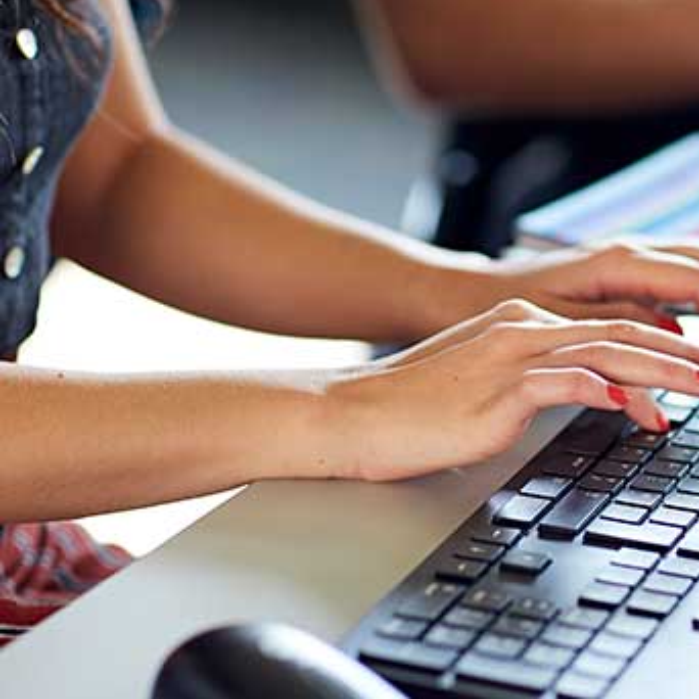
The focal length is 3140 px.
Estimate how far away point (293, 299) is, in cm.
140.2
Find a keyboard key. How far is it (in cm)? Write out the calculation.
Pixel: (505, 673)
Edge pixels: (458, 665), (554, 679)
Apparent size = sqrt((554 - 458)^2 + (679 - 665)^2) = 97 px
Physical size: about 3.2 cm
Distance = focal length * physical size / apparent size = 3140 * 3.2 / 97 = 103.6 cm
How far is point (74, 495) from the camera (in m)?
1.159
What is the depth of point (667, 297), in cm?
130.2
